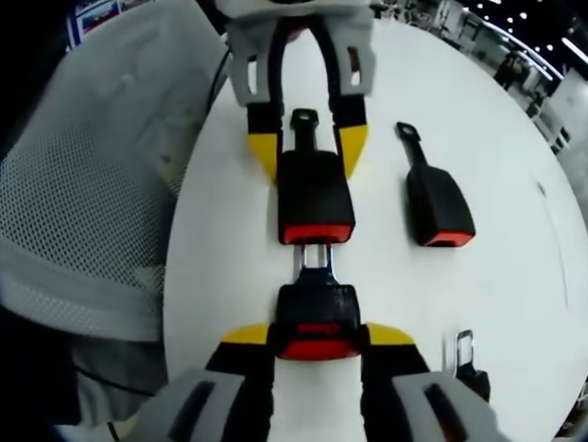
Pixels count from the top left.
In this picture, how far from the camera is pixel (432, 365) in centimetres?
11
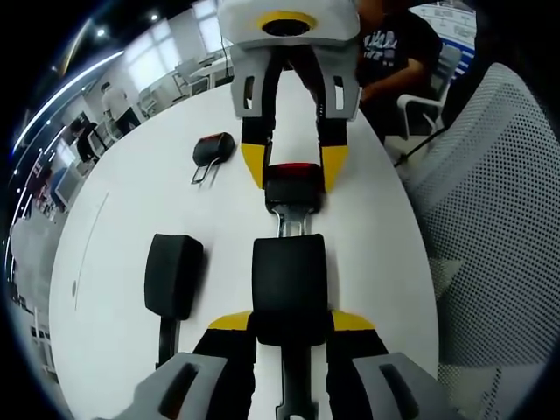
In this picture, how far from the camera is pixel (341, 266) in centimetres?
13
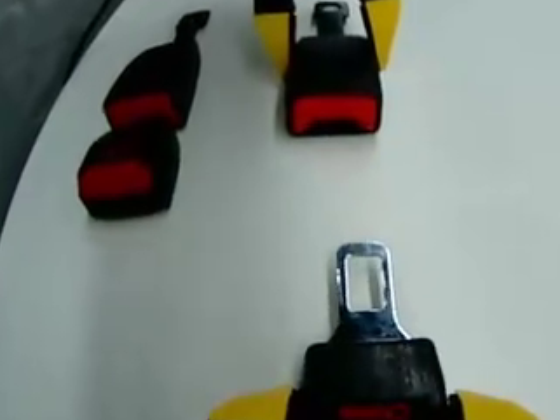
In this picture, how far from the camera is pixel (447, 384) in centimetres?
12
